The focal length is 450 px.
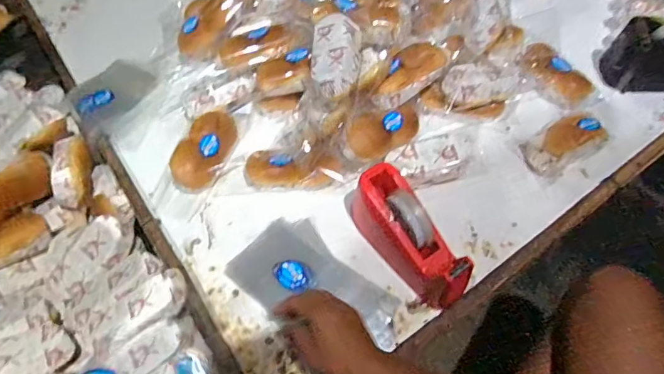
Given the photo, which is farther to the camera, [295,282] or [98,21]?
[98,21]

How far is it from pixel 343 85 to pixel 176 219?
33.6 centimetres

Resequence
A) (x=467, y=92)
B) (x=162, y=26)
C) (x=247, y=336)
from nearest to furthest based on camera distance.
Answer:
1. (x=247, y=336)
2. (x=467, y=92)
3. (x=162, y=26)

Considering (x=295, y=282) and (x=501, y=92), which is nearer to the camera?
(x=295, y=282)

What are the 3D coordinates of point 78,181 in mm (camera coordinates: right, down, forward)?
(-399, -9, 718)

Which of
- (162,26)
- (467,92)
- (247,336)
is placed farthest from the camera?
(162,26)

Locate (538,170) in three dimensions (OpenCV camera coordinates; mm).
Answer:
(330, -25, 712)

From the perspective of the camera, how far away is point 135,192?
0.736 m

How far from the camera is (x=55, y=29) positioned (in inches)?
37.71

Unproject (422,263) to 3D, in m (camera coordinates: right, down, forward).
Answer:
(0.121, 0.102, 0.599)

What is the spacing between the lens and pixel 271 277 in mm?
652

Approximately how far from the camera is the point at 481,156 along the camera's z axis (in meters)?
0.726

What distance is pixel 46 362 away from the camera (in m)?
0.567

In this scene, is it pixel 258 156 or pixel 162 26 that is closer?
pixel 258 156

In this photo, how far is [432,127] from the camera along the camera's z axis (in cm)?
75.5

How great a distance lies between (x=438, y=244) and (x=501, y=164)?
0.214 meters

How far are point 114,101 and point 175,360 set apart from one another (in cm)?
50.5

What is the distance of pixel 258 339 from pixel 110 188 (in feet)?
1.205

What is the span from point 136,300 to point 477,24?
2.176ft

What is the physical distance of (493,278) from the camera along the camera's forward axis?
0.642 metres

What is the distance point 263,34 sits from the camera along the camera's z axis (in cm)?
75.9

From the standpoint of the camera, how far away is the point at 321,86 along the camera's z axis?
2.004 feet

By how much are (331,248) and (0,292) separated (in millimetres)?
494
